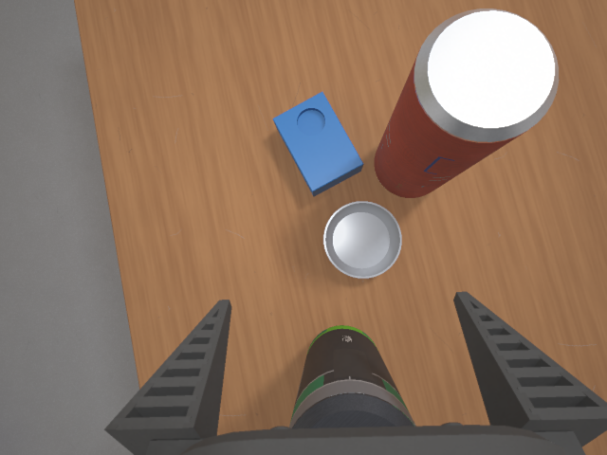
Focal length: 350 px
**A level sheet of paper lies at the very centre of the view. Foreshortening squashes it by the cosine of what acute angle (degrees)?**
7 deg

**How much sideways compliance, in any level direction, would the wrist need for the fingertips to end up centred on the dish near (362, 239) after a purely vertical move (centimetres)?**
3.3 centimeters

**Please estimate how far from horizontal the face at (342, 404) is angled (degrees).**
45 deg

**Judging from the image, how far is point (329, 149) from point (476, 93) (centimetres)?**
12.6 centimeters

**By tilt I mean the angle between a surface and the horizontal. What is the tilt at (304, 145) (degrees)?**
0 deg

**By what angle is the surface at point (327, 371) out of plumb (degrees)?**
0 deg

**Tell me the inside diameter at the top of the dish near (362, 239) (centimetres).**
5.2 centimeters

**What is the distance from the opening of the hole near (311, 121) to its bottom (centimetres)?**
0.4 centimeters

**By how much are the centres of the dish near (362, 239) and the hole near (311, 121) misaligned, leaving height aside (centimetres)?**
9.1 centimeters

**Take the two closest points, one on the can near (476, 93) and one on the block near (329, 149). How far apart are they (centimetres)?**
1.0 centimeters

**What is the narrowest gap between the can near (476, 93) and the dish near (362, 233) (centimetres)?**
1.4 centimeters

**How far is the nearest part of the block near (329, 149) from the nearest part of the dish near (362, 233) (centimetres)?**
1.9 centimeters

